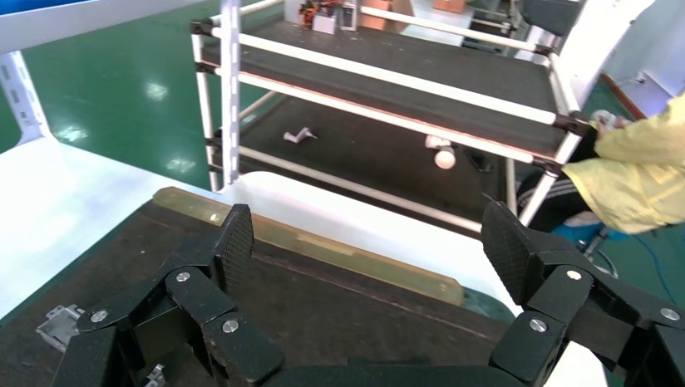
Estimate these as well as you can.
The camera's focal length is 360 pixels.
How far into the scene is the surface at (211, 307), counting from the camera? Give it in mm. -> 92 mm
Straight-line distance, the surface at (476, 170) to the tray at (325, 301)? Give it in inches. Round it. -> 47 in
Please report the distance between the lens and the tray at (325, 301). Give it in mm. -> 411 mm
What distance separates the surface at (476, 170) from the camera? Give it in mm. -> 1440 mm
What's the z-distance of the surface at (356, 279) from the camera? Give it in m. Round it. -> 0.44 m
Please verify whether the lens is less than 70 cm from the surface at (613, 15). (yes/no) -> no
